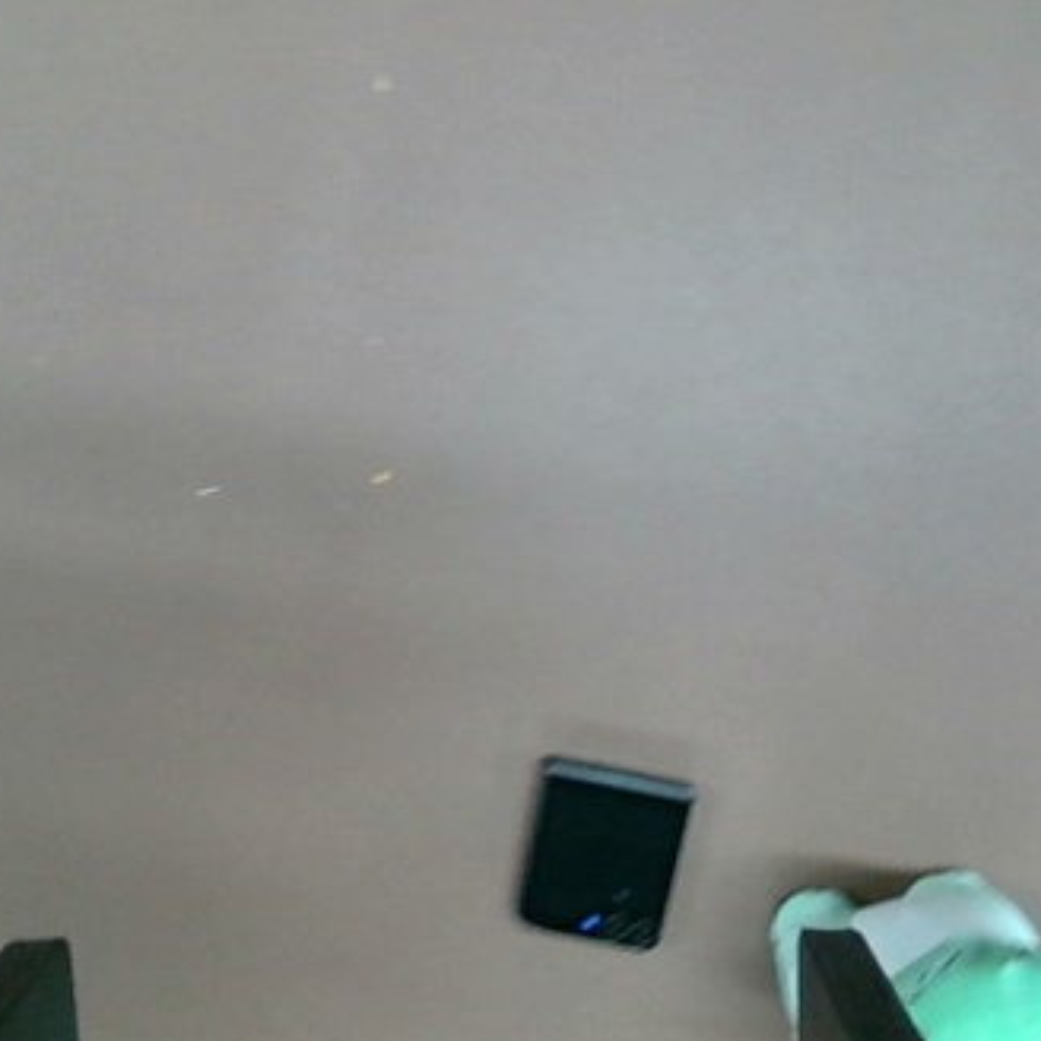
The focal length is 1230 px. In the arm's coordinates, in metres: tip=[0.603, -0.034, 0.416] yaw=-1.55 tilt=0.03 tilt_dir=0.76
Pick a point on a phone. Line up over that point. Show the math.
Phone: at (607, 823)
Spot straight below the gripper: (508, 557)
Error right in the picture ≈ 0.046 m
Error up in the picture ≈ -0.128 m
Picture right, in the arm's axes = (cos(yaw), sin(yaw)) = (cos(-1.55), sin(-1.55)) = (0.021, -1.000)
Picture up, in the arm's axes = (-sin(yaw), cos(yaw)) = (1.000, 0.021)
Move = error right × picture right + error up × picture up = 0.046 × (0.021, -1.000) + (-0.128) × (1.000, 0.021) = (-0.127, -0.049) m
New position = tip + move = (0.603, -0.034) + (-0.127, -0.049) = (0.476, -0.083) m
Length of the move = √((-0.127)² + (-0.049)²) = 0.136 m
Lined up before the move (within 0.02 m)? 0.136 ≥ 0.02, so no
